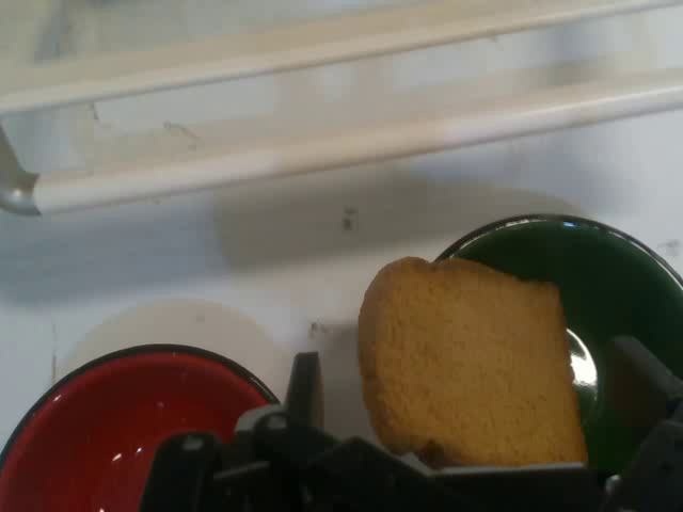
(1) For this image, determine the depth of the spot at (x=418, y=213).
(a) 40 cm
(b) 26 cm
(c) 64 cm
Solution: a
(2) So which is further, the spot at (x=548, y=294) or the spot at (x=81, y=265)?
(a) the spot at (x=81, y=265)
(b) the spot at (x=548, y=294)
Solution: a
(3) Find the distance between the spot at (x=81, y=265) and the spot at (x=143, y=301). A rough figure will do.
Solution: 5 cm
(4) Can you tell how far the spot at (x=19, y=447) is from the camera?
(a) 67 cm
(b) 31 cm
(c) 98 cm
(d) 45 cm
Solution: b
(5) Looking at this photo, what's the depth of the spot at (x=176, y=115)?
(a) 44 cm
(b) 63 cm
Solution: a
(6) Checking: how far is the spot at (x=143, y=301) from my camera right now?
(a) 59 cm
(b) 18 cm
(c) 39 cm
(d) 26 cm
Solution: c
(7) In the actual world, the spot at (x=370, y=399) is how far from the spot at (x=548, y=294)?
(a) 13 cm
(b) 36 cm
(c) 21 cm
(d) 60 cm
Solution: a
